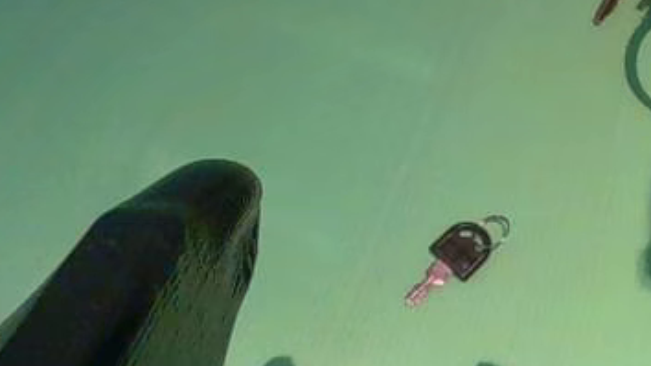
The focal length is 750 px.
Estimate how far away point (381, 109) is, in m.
0.352
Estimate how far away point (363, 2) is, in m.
0.391
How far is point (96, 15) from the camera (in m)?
0.394
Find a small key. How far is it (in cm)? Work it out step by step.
Location: (468, 245)
Opposite edges: (435, 241), (470, 276)
Size in the image = √((470 − 435)² + (276 − 241)²) = 49 px
Real size ≈ 2.1 cm
Depth = focal length × real size ÷ size in the image = 750 × 2.1 ÷ 49 = 32.1 cm
